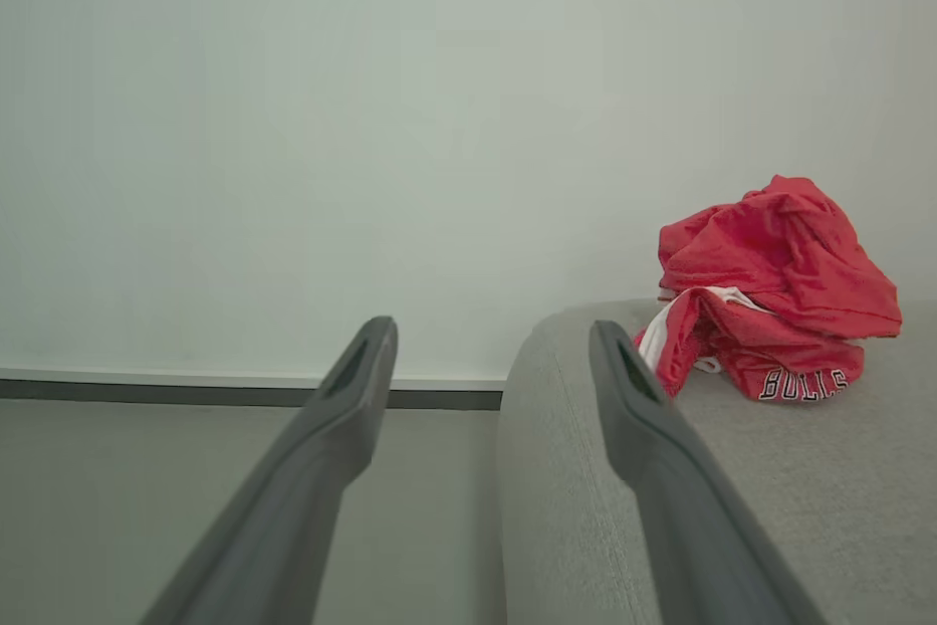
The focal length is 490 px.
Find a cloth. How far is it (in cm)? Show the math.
Location: (774, 281)
Edge pixels: (716, 206), (804, 401)
Span in pixels = √((804 - 716)² + (401 - 206)²) = 214 px
Actual span ≈ 16.0 cm
Depth = focal length × actual span / span in pixels = 490 × 16.0 / 214 = 36.6 cm
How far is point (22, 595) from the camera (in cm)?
54.4
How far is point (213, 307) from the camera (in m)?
0.802
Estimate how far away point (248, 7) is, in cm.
62.3
